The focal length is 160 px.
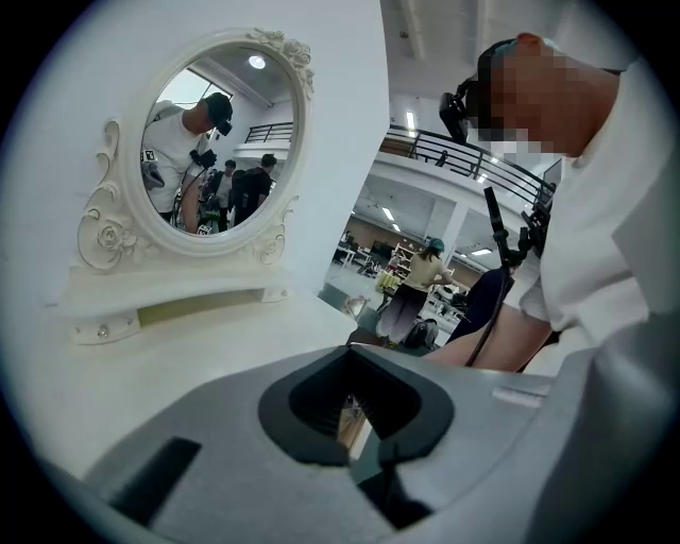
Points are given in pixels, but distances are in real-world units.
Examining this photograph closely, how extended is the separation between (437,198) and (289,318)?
3.227 metres

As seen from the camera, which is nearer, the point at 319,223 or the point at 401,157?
the point at 319,223

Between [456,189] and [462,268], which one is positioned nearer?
[456,189]

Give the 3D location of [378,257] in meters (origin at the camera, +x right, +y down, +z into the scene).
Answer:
(0.999, -0.360, 4.509)

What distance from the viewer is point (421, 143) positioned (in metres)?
2.700

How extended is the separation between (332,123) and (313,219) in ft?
1.503

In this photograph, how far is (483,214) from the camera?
7.011ft

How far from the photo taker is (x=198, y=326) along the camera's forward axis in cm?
33.2

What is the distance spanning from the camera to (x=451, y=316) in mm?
3039

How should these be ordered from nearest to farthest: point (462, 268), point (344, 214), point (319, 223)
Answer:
1. point (319, 223)
2. point (344, 214)
3. point (462, 268)

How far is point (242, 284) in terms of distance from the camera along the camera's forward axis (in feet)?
1.526

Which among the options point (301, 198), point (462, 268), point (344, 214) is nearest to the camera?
point (301, 198)

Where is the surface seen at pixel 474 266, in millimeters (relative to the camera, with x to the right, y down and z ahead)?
(3729, -117, 3861)

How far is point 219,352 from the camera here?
0.309 meters

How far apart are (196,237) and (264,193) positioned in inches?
11.00

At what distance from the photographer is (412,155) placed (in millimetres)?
2788

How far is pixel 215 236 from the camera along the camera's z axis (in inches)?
16.81

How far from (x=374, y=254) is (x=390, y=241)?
1.898ft

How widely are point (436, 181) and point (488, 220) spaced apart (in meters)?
1.182

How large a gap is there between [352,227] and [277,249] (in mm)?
4358

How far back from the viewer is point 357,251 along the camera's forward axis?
15.666ft

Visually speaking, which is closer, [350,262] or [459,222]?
[459,222]

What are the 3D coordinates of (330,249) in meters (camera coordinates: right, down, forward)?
(-0.092, -0.154, 1.158)
